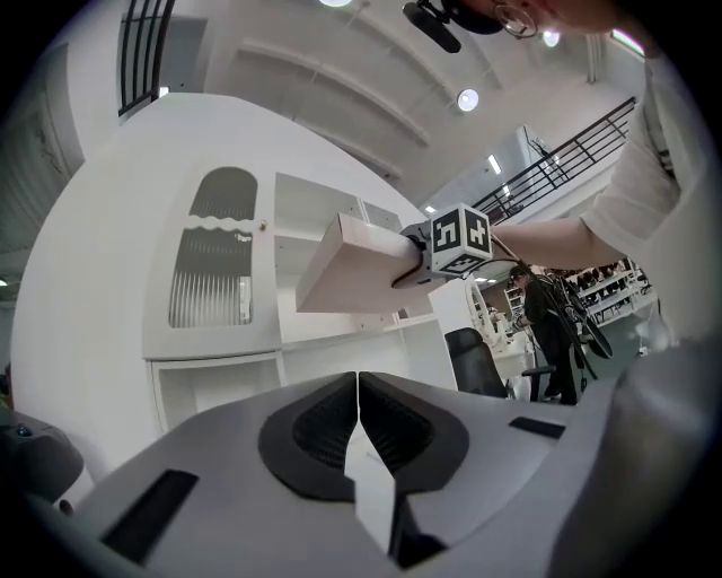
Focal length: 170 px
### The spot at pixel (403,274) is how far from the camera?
316 millimetres

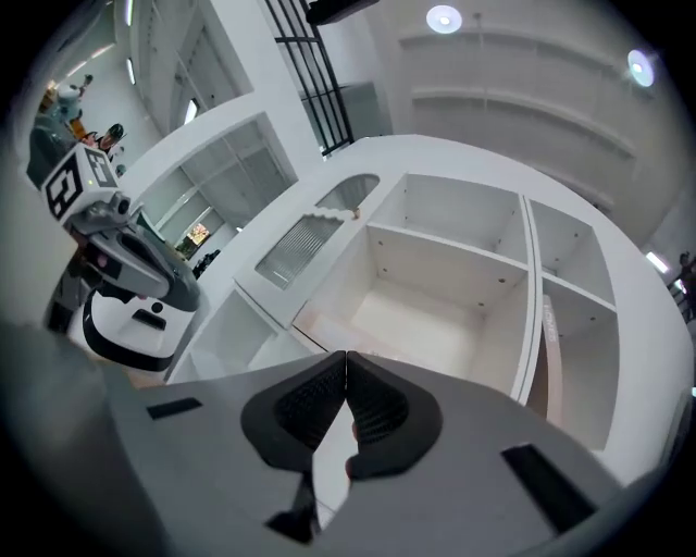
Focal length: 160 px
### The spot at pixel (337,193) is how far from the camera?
545 millimetres

